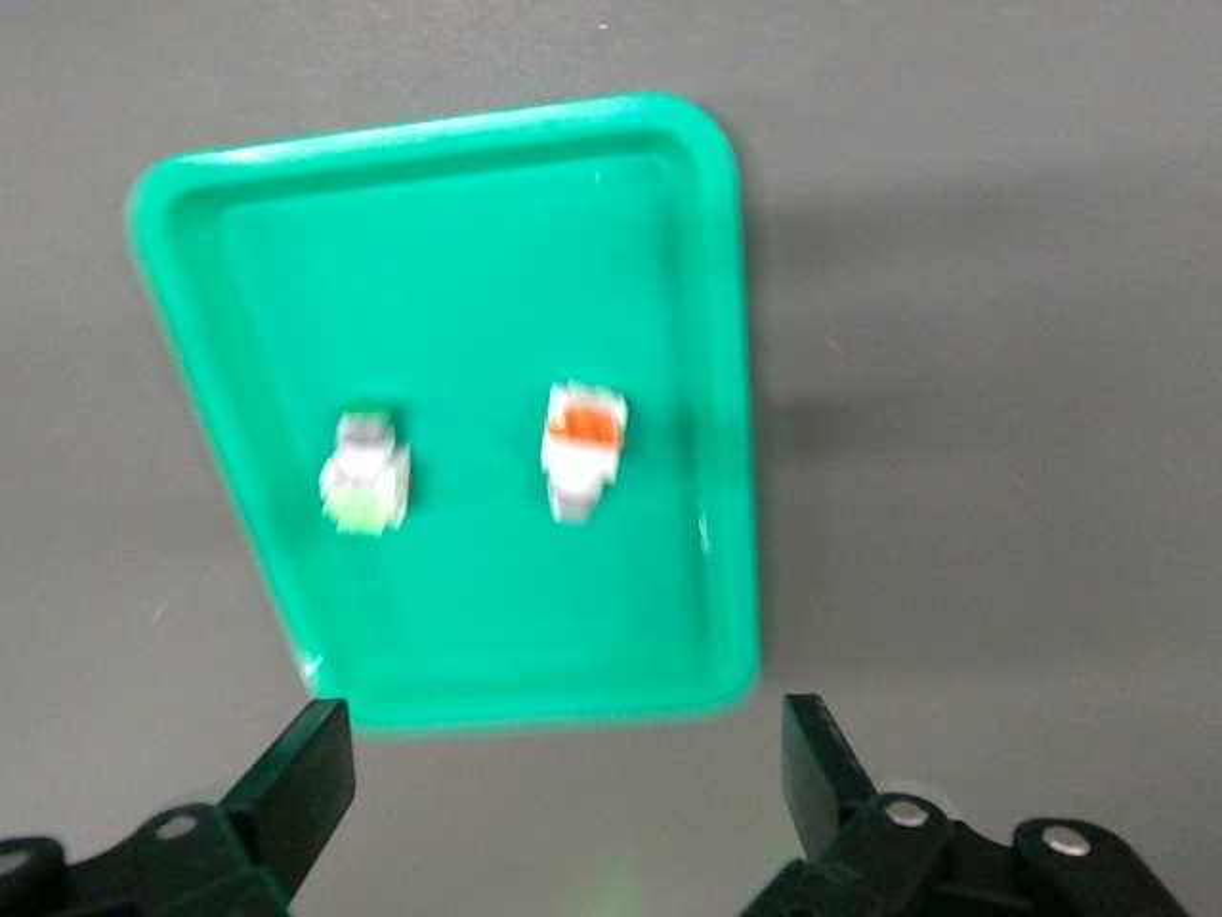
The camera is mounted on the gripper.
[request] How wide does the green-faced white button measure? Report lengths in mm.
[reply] About 44 millimetres, judging by the image.
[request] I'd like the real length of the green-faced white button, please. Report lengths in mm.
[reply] Probably 64 millimetres.
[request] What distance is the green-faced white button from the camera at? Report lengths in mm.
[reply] I'd estimate 376 millimetres.
